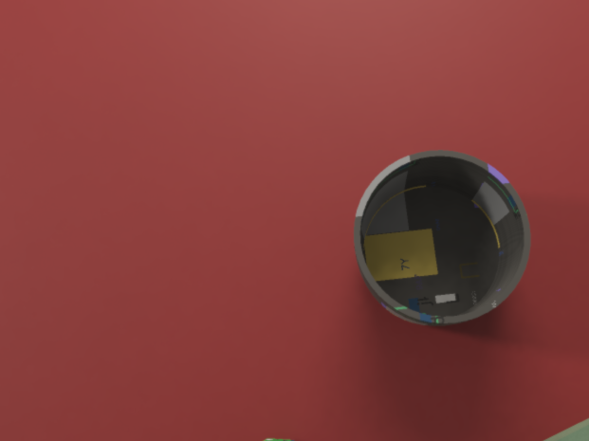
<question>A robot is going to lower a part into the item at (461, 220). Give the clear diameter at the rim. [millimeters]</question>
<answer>Approximately 56 mm.</answer>
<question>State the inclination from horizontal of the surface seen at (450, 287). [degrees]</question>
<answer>Approximately 0 degrees.</answer>
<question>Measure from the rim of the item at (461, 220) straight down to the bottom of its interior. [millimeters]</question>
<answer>Approximately 33 mm.</answer>
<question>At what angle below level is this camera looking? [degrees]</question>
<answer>Approximately 76 degrees.</answer>
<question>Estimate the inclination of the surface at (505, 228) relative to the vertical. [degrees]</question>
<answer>Approximately 4 degrees.</answer>
